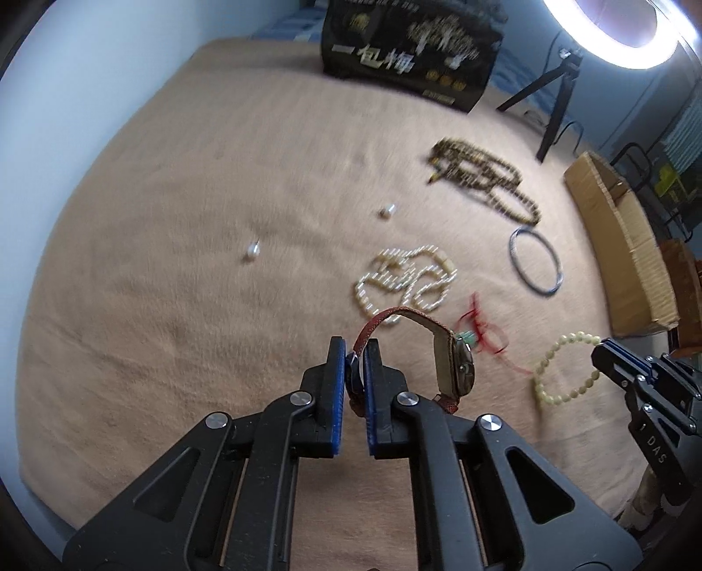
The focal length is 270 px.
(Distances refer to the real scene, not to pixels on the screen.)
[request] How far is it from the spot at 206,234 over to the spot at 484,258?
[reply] 221 mm
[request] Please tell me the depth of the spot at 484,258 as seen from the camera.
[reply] The camera is 207 mm from the spot at 484,258.
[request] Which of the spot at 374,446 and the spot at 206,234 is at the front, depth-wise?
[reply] The spot at 374,446 sits closer.
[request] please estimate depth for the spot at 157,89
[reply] Estimated at 261 mm.
